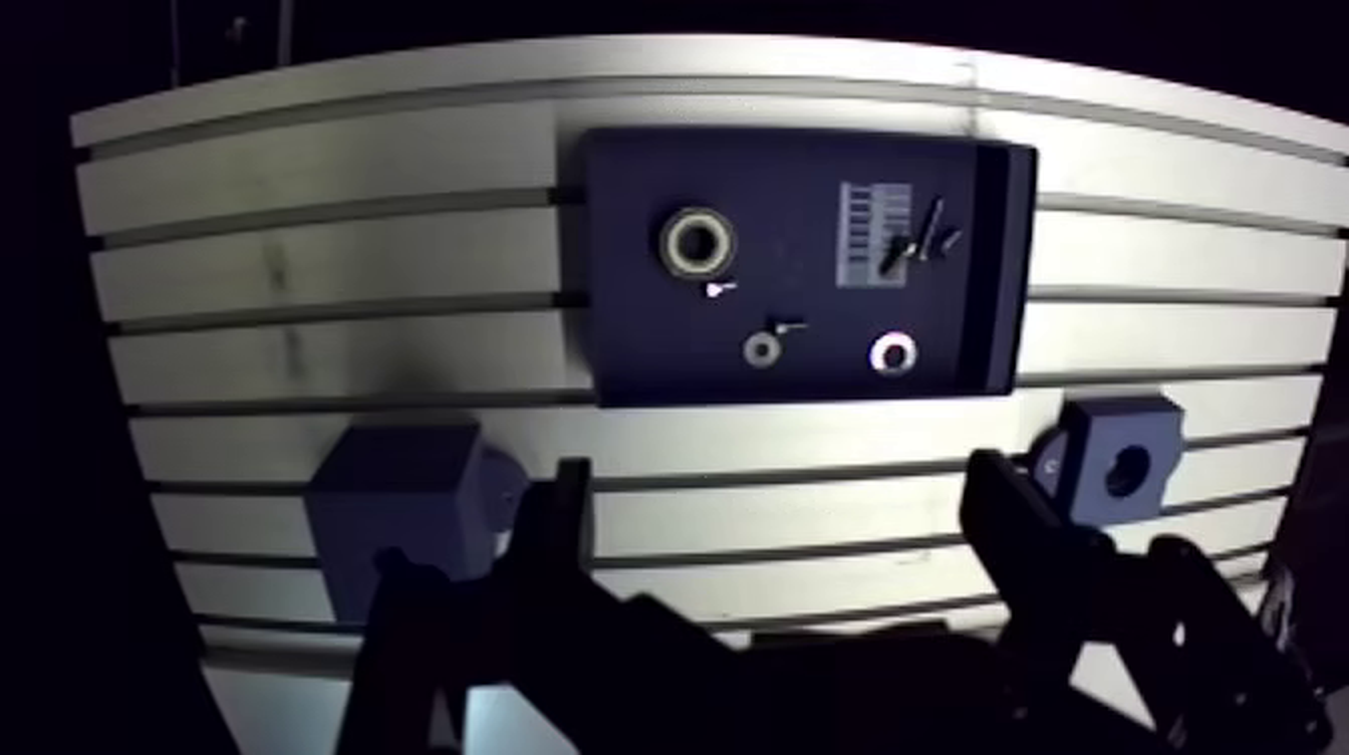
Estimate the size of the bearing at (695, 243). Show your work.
Actual span ≈ 3.4 cm
Edges: (659, 243), (735, 243)
Span in pixels = 735 - 659 = 76 px
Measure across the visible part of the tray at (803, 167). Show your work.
Actual span ≈ 13.2 cm
Edges: (797, 129), (797, 402)
Span in pixels = 402 - 129 = 273 px
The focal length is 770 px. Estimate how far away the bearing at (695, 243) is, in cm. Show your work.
Depth = focal length · actual span / span in pixels = 770 · 3.4 / 76 = 34.4 cm
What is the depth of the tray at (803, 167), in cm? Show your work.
Depth = focal length · actual span / span in pixels = 770 · 13.2 / 273 = 37.2 cm
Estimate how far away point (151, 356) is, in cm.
36.4
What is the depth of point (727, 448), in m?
0.40
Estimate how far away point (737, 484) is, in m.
0.41
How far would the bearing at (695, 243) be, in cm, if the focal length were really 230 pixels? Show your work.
Depth = focal length · actual span / span in pixels = 230 · 3.4 / 76 = 10.3 cm
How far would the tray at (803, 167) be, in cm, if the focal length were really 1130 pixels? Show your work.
Depth = focal length · actual span / span in pixels = 1130 · 13.2 / 273 = 54.6 cm
